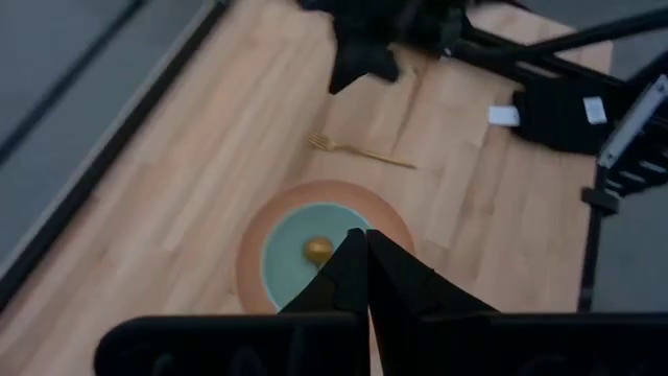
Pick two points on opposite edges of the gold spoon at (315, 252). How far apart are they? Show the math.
Actual size ≈ 3.9 cm
Edge pixels: (308, 260), (328, 240)
Size in pixels = √((328 − 308)² + (260 − 240)²) = 28 px
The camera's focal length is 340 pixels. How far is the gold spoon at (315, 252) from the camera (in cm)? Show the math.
Depth = focal length × actual size / size in pixels = 340 × 3.9 / 28 = 47.4 cm
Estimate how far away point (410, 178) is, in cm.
54.7
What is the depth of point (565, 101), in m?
0.583
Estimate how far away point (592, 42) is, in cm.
51.7
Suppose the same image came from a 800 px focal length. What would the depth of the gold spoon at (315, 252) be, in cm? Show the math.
Depth = focal length × actual size / size in pixels = 800 × 3.9 / 28 = 111.4 cm
